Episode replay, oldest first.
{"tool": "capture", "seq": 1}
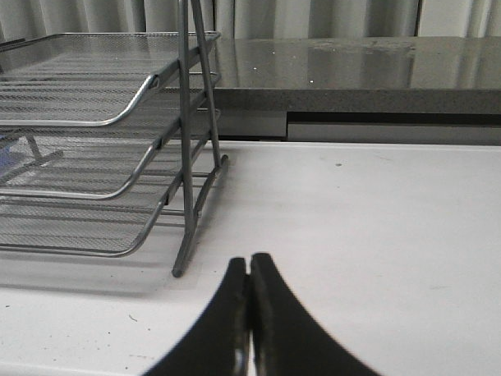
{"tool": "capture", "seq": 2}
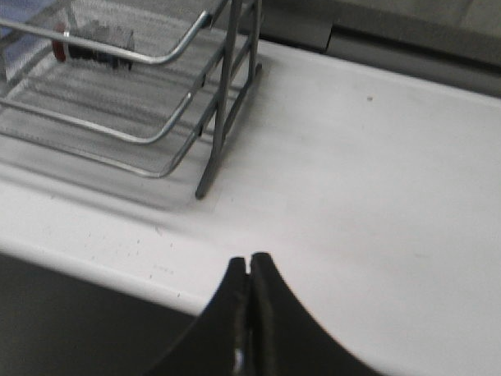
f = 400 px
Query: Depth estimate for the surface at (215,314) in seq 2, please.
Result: 3.2 in
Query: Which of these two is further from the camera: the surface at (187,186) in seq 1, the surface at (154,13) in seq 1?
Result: The surface at (154,13) in seq 1
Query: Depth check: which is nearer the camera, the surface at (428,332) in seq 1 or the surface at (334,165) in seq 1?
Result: The surface at (428,332) in seq 1
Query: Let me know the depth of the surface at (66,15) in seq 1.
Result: 49.1 in
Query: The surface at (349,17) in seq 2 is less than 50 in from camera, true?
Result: Yes
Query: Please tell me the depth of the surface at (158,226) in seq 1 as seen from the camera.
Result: 18.9 in
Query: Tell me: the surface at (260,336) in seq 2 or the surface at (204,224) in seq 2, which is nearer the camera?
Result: The surface at (260,336) in seq 2
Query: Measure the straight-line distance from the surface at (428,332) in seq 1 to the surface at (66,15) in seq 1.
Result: 52.3 in
